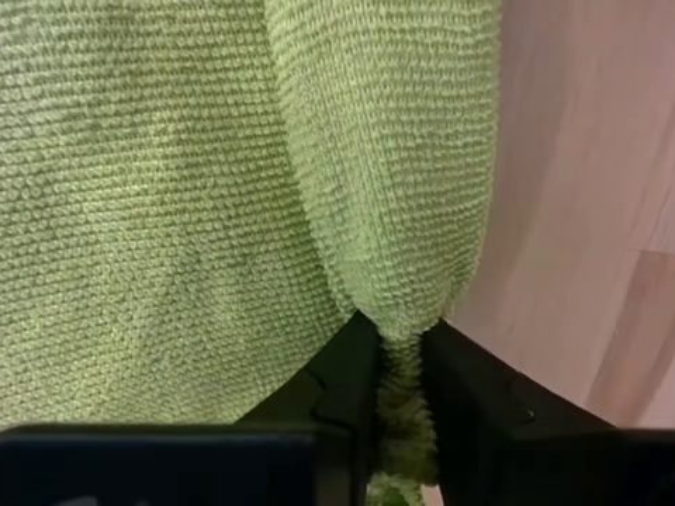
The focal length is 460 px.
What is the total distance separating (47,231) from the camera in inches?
3.45

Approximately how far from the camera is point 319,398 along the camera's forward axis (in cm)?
6.5

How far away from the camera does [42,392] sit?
97 mm

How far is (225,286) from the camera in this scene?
97 millimetres

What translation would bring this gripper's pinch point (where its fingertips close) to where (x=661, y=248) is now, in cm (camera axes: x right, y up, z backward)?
(6.8, 2.1, -0.5)

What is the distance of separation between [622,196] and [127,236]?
0.363 feet

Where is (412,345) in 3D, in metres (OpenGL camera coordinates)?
(0.015, -0.018, -0.089)

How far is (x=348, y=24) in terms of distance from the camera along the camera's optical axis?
0.251ft

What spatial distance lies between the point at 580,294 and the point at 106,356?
0.108 meters

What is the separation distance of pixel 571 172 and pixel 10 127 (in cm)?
11.2

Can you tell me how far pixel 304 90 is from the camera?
0.271ft

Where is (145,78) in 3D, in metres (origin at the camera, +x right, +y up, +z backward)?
(-0.034, 0.031, -0.083)

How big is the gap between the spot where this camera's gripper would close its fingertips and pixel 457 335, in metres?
0.021

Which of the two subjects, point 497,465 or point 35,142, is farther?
point 35,142

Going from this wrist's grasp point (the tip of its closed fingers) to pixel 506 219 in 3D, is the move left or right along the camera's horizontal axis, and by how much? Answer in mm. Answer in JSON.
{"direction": "right", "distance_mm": 23}

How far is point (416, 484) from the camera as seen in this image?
0.086m

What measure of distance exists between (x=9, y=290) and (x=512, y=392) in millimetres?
93

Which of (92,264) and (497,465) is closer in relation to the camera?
(497,465)

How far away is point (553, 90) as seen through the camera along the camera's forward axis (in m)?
0.094

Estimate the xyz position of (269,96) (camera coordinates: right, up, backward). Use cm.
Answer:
(-1.3, 3.0, -8.8)

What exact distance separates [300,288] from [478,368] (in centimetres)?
4.2

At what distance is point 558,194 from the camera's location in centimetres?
10.2

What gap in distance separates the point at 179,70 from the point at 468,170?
0.056m

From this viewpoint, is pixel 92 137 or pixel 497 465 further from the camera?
pixel 92 137
